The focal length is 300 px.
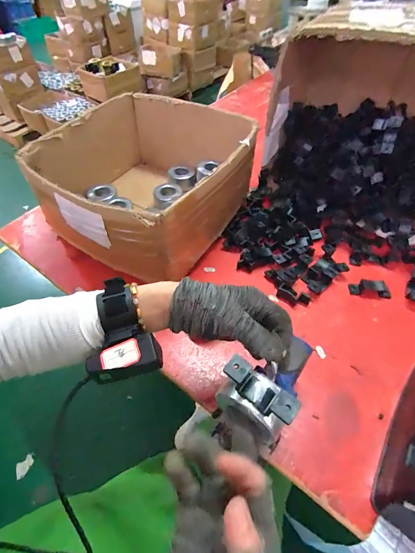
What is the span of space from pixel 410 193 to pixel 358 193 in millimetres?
83

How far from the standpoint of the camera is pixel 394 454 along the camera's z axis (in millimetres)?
352

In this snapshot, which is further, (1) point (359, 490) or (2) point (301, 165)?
(2) point (301, 165)

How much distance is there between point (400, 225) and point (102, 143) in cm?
59.4

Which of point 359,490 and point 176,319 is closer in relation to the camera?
point 176,319

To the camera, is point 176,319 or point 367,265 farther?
point 367,265

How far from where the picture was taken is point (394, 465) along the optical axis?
34.4 cm

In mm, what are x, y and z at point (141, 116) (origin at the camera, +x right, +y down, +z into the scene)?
(-152, -365, 642)

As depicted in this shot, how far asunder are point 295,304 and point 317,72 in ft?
1.422

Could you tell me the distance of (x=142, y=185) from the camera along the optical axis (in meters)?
0.707

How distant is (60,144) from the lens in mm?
531

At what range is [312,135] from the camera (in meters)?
0.622

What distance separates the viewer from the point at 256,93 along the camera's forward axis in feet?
3.364

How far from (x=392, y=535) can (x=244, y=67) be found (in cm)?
168.0

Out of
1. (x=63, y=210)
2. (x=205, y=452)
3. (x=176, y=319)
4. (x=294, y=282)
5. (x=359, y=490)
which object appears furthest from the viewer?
(x=294, y=282)

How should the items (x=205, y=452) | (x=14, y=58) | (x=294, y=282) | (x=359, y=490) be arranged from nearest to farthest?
(x=205, y=452)
(x=359, y=490)
(x=294, y=282)
(x=14, y=58)

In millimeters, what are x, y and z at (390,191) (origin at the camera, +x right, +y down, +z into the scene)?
(340, -163, 575)

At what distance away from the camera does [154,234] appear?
1.294 feet

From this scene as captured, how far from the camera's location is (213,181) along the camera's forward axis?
430 mm

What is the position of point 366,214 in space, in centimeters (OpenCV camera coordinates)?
(30.4, -12.3, 59.4)

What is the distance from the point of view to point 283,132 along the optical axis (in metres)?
0.645

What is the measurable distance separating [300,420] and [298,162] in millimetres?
493

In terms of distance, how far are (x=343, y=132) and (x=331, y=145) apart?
0.034m
